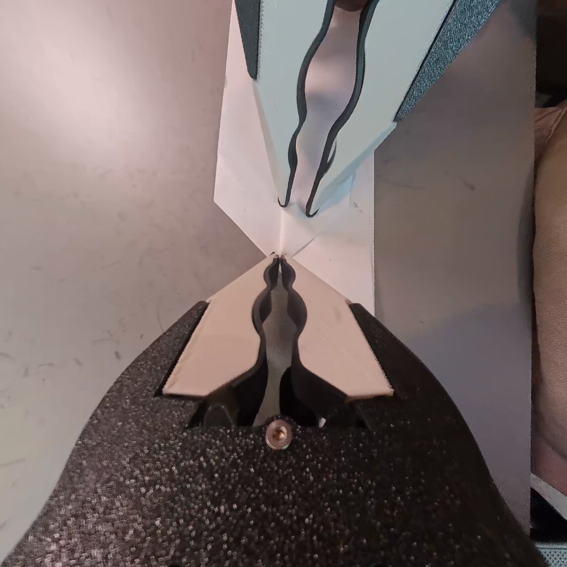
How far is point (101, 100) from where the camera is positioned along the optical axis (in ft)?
0.518

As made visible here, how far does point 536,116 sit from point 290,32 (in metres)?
0.255

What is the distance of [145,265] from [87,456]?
11.6 centimetres

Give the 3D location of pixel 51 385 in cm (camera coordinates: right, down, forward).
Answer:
(-13.1, 5.8, 13.4)

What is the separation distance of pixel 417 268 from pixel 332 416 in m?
0.136

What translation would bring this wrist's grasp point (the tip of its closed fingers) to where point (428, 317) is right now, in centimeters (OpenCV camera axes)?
(9.7, 3.7, 0.7)

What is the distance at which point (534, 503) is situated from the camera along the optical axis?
230 millimetres

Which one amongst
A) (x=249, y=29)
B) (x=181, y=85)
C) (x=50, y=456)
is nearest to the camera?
(x=249, y=29)

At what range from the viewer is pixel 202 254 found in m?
0.152

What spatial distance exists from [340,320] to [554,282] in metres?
0.174

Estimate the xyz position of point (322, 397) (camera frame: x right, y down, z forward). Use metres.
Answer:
(0.011, 0.033, 0.069)

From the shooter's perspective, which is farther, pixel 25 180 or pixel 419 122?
pixel 419 122

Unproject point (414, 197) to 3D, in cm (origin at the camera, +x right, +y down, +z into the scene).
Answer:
(9.3, -6.2, 17.0)

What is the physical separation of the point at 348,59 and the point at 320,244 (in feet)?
0.476

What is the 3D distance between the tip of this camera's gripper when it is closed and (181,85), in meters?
0.142

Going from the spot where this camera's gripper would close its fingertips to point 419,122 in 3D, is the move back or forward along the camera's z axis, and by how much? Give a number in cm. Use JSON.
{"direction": "forward", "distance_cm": 2.5}

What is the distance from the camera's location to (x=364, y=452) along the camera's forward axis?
4.9 cm

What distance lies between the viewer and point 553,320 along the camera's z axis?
15.6 centimetres

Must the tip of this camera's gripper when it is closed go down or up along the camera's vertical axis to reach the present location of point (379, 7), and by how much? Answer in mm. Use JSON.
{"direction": "up", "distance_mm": 83}

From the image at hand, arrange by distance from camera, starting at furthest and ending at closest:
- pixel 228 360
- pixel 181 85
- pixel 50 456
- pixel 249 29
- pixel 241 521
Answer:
pixel 181 85 > pixel 50 456 > pixel 249 29 > pixel 228 360 > pixel 241 521

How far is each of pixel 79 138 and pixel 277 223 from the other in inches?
5.44

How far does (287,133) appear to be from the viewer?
118 millimetres

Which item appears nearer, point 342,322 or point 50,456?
point 342,322

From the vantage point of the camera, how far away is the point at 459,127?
0.180m

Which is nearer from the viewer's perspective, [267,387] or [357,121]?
[357,121]

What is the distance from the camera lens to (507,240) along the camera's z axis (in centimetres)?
17.1

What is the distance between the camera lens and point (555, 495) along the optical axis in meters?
0.201
